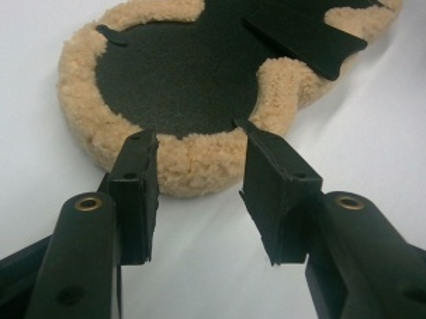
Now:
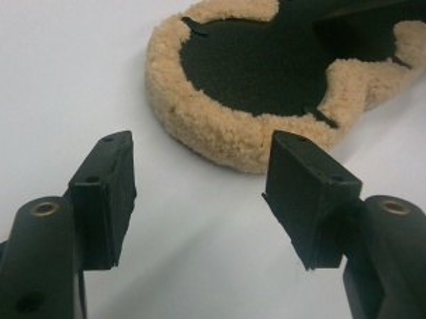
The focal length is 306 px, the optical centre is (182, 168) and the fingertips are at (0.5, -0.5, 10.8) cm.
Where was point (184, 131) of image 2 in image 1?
[107, 162]
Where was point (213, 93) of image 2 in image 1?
[134, 116]
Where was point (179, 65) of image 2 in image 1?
[94, 86]
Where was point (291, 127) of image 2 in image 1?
[220, 146]
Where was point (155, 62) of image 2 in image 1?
[66, 86]
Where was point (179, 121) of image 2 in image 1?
[98, 152]
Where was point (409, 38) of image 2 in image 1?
[340, 27]
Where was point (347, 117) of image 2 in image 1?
[279, 126]
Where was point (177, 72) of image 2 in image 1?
[92, 95]
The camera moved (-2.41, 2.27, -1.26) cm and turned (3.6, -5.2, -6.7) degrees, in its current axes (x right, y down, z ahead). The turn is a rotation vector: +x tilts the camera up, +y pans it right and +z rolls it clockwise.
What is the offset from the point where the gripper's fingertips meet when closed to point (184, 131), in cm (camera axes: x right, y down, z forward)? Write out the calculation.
In image 1: (107, 162)
Lens distortion: small
Without the rotation = (107, 162) rotated by (-3.6, 5.2, 6.7) degrees = (136, 174)
Parallax in x = 136 - 184 = -48 px
Pixels from centre = 136 - 182 = -46 px
Depth = (focal length × move right - pixels from centre × move ahead) / parallax = (306 × (-2.41) - (-46) × (-1.26)) / (-48) = (-737.46 - 57.96) / (-48) = -795.42 / (-48) = 16.6 cm
Right of the camera = (x - centre x) × depth / focal length = (184 - 182) × 16.6 / 306 = 0.1 cm
Down from the camera = (y - centre y) × depth / focal length = (131 - 168) × 16.6 / 306 = -2.0 cm
From the fingertips = (right, down, depth) - fingertips = (0.1, -2.0, 16.6) - (0.5, -0.5, 10.8) = (-0.4, -1.5, 5.8) cm
Would closing now pinch that exact spot? no
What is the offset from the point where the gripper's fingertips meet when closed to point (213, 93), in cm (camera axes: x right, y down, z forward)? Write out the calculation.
In image 1: (134, 116)
Lens distortion: small
Without the rotation = (134, 116) rotated by (-3.6, 5.2, 6.7) degrees = (168, 132)
Parallax in x = 168 - 213 = -45 px
Pixels from centre = 168 - 182 = -14 px
Depth = (focal length × move right - pixels from centre × move ahead) / parallax = (306 × (-2.41) - (-14) × (-1.26)) / (-45) = (-737.46 - 17.64) / (-45) = -755.1 / (-45) = 16.8 cm
Right of the camera = (x - centre x) × depth / focal length = (213 - 182) × 16.8 / 306 = 1.7 cm
Down from the camera = (y - centre y) × depth / focal length = (93 - 168) × 16.8 / 306 = -4.1 cm
From the fingertips = (right, down, depth) - fingertips = (1.7, -4.1, 16.8) - (0.5, -0.5, 10.8) = (1.2, -3.6, 6.0) cm
Would closing now pinch that exact spot? no
